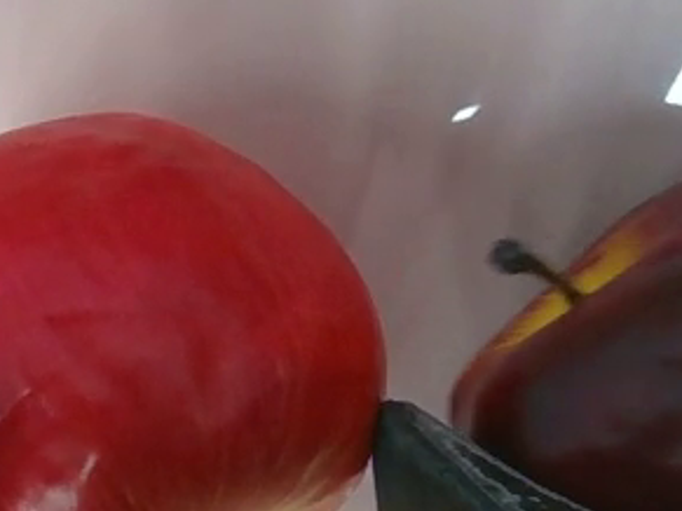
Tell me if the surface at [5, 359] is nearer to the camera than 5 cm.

no

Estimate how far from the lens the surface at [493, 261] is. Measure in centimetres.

~18.3 cm

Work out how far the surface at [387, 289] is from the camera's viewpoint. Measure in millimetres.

~190 mm

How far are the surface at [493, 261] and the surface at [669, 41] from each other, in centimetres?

~4.5 cm

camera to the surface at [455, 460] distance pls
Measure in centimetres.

~12.1 cm

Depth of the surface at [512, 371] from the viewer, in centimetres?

~13.4 cm

